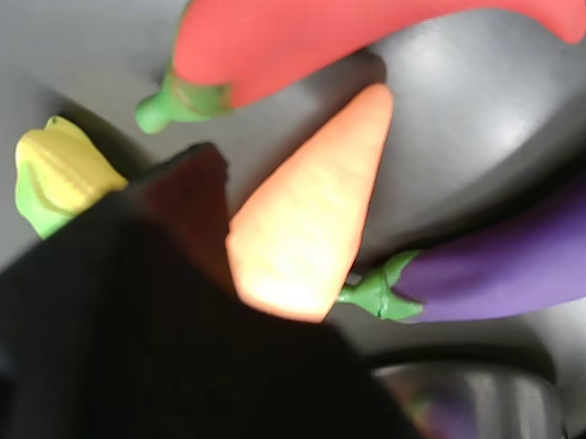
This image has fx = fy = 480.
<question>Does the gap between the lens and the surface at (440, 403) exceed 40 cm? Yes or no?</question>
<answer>No</answer>
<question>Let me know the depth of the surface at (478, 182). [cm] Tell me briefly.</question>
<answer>Looks like 16.8 cm.</answer>
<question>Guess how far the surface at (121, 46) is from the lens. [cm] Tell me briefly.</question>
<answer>Roughly 15.0 cm.</answer>
